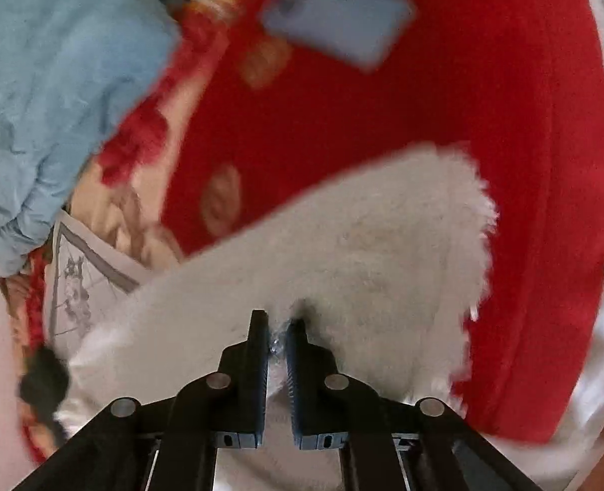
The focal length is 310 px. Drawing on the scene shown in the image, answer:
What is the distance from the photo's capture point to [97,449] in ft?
0.172

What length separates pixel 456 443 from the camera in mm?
59

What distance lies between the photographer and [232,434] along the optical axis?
0.228ft

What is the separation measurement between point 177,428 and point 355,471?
4.3cm

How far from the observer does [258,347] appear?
103 mm

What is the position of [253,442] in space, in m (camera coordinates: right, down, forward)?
(-0.012, 0.052, 0.070)

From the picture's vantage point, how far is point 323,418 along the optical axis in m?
0.074

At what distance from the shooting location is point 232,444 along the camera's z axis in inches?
2.76

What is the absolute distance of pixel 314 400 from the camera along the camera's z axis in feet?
0.263

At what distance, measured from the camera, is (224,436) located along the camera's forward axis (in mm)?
70

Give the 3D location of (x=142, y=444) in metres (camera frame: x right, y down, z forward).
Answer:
(-0.040, 0.052, 0.061)

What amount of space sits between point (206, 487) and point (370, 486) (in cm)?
3.4

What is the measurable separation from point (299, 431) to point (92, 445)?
2.12 inches

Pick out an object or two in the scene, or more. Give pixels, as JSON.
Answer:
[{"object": "red blanket", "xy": [454, 110]}, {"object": "white sweater", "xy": [359, 270]}]

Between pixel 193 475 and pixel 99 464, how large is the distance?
0.023 metres
